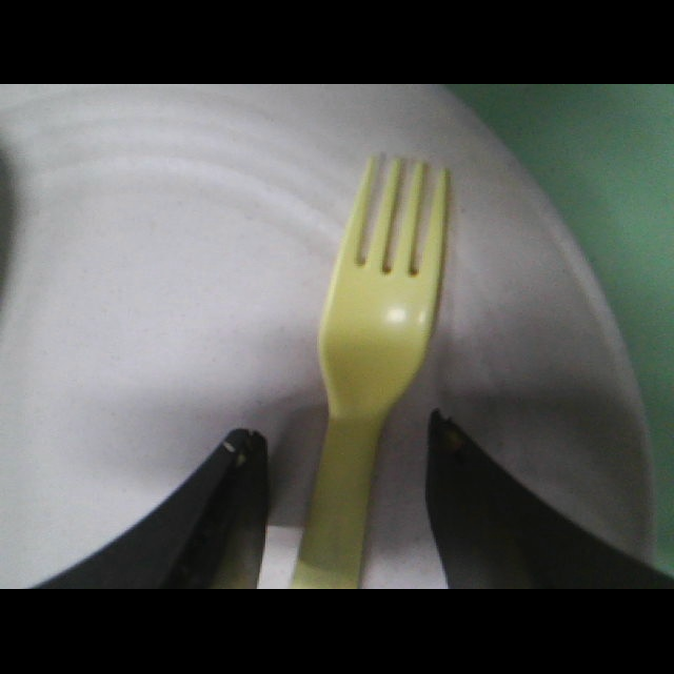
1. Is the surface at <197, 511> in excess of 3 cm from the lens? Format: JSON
{"value": true}
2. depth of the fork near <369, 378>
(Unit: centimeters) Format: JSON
{"value_cm": 11.8}
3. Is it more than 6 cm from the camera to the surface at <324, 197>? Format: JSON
{"value": true}
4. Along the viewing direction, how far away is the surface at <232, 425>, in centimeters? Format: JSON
{"value_cm": 13.0}
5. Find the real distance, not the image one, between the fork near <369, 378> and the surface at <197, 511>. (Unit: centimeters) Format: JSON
{"value_cm": 5.0}
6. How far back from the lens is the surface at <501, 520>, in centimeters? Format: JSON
{"value_cm": 7.6}
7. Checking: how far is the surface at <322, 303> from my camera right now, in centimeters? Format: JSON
{"value_cm": 12.4}
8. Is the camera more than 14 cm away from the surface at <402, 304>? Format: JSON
{"value": false}
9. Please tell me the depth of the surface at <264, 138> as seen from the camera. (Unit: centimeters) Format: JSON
{"value_cm": 12.1}
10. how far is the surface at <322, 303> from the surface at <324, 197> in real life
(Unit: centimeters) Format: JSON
{"value_cm": 2.5}
